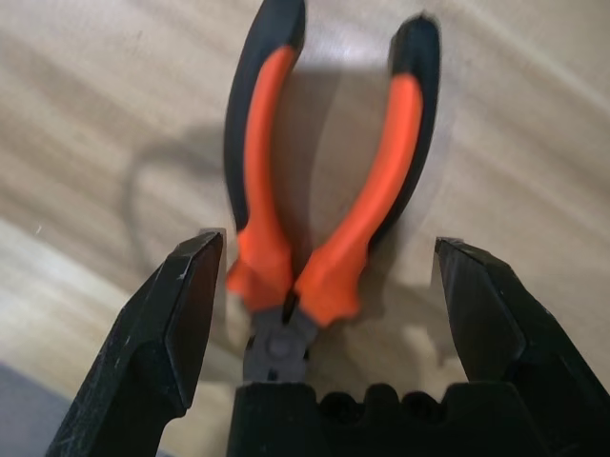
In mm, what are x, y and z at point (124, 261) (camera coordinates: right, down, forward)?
(-60, 11, 129)

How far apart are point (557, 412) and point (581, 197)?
0.253ft

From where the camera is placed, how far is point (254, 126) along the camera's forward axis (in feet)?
0.343

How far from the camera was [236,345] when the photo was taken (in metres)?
0.135

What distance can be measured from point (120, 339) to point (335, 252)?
6.1 cm

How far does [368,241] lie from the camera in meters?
0.113

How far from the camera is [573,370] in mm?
69

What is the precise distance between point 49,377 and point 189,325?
0.084 metres

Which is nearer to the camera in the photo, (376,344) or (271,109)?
(271,109)

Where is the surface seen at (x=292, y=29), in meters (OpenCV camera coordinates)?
(-0.002, -0.052, 0.099)

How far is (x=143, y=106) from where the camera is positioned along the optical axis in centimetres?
11.7

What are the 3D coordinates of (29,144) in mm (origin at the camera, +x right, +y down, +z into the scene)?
(-88, -27, 121)

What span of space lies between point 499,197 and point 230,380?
0.370 ft

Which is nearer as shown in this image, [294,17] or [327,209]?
[294,17]

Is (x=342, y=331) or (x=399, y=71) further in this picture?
(x=342, y=331)

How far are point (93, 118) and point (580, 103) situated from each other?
0.150 metres

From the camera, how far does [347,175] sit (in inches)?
4.72

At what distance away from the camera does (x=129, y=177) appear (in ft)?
0.401

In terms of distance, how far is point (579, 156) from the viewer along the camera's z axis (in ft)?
0.379

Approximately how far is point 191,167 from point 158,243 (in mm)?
28

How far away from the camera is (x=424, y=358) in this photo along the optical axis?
13.2cm
